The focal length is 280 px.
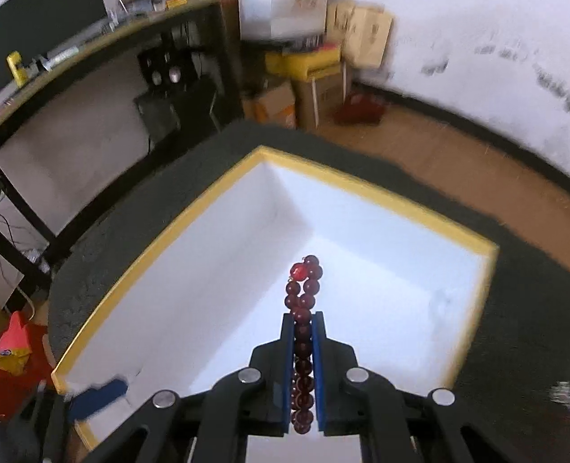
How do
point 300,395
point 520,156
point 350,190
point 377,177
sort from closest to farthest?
point 300,395, point 350,190, point 377,177, point 520,156

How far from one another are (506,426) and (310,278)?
0.875 ft

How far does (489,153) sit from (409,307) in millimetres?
1309

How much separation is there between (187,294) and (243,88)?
1263 millimetres

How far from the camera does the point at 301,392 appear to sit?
103 mm

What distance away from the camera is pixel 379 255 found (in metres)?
0.27

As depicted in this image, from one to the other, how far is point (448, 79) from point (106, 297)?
1.54 m

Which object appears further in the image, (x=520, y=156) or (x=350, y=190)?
(x=520, y=156)

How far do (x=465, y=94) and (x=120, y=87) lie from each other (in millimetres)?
1620

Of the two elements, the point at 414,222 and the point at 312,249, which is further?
the point at 312,249

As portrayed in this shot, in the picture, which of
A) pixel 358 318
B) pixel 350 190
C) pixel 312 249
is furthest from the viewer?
pixel 312 249

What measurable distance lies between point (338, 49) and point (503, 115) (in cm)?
86.2

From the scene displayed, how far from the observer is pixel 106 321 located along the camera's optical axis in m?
0.20

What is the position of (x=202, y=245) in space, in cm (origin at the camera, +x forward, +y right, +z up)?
(27.0, -8.3, -1.3)

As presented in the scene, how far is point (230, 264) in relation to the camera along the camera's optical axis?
0.32 meters

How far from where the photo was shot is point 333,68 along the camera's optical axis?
3.650 feet

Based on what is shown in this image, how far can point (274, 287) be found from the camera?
29.5 cm

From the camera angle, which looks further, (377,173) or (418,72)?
(418,72)

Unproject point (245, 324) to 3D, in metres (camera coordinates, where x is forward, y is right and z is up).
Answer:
(0.274, -0.042, -0.096)

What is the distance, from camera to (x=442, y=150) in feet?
3.66

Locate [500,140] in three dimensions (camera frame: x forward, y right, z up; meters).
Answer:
(1.034, 1.085, 0.500)

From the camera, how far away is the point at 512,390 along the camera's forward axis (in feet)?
0.57

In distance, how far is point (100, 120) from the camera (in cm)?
95.0
